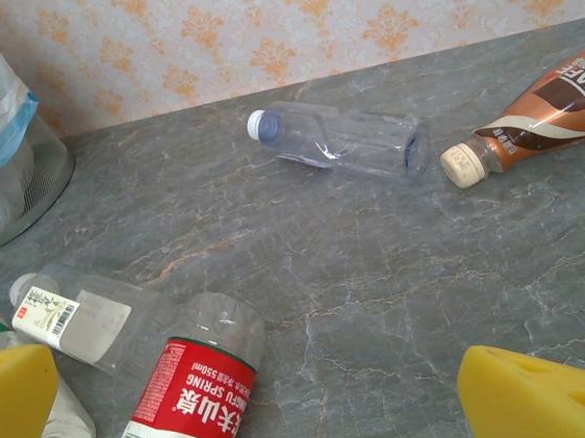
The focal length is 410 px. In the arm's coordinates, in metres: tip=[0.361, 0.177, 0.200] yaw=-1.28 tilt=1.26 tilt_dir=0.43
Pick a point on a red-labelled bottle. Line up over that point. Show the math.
Red-labelled bottle: at (192, 397)
Spot straight below the gripper: below the picture
Gap right in the picture ≈ -0.096 m
Gap up in the picture ≈ 0.048 m
Picture right, in the arm's axes = (cos(yaw), sin(yaw)) = (cos(-1.28), sin(-1.28)) = (0.287, -0.958)
Picture up, in the arm's axes = (-sin(yaw), cos(yaw)) = (0.958, 0.287)
Move = gap right * picture right + gap up * picture up = -0.096 * (0.287, -0.958) + 0.048 * (0.958, 0.287) = (0.018, 0.106) m
New position = tip + move = (0.361, 0.177) + (0.018, 0.106) = (0.379, 0.283) m
Distance to move = sqrt(0.018^2 + 0.106^2) = 0.108 m
Lined up already (within 0.02 m)? 0.108 >= 0.02, so no
